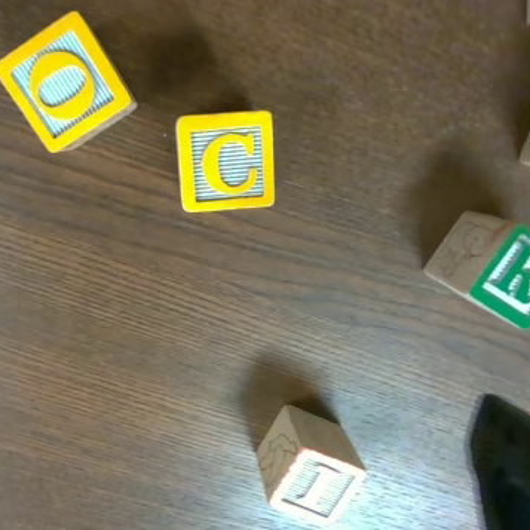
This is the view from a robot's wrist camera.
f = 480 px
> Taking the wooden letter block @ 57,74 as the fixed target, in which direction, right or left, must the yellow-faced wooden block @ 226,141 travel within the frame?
left
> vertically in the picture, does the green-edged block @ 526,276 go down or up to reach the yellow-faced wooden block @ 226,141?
up
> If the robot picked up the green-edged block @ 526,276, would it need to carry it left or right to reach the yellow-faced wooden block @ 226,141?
left
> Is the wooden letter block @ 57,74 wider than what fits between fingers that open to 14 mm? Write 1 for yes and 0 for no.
1
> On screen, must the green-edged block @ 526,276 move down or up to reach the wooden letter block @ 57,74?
up
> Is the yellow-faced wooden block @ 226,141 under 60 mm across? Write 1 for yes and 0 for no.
1
